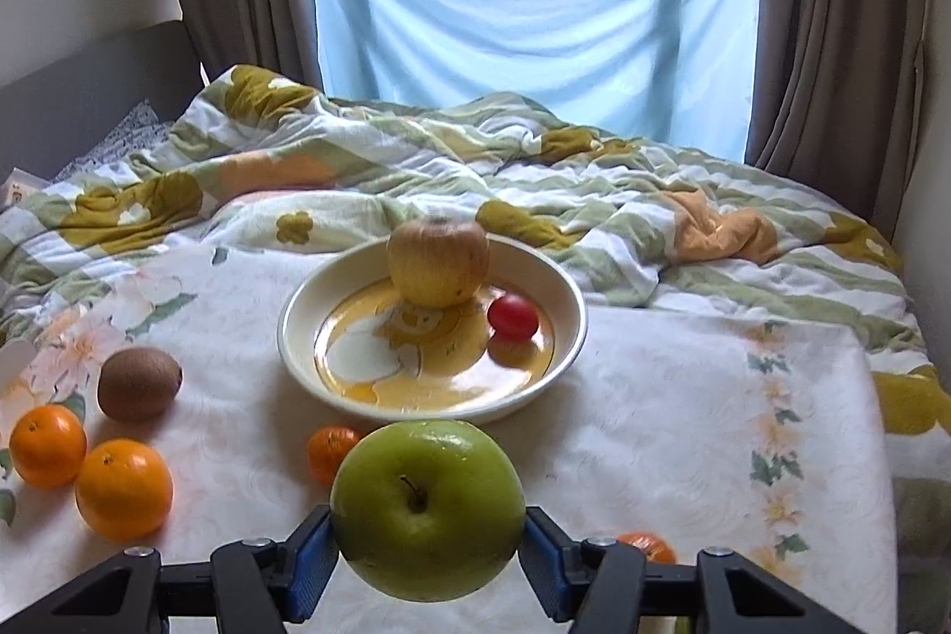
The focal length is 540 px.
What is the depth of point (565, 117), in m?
1.362
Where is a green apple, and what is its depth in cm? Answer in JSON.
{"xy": [426, 504], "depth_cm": 11.5}
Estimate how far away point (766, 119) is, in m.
1.023
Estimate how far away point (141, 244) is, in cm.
93.0
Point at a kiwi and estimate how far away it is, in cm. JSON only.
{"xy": [138, 384], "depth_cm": 31.6}
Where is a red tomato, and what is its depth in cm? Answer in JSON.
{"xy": [511, 315], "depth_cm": 34.1}
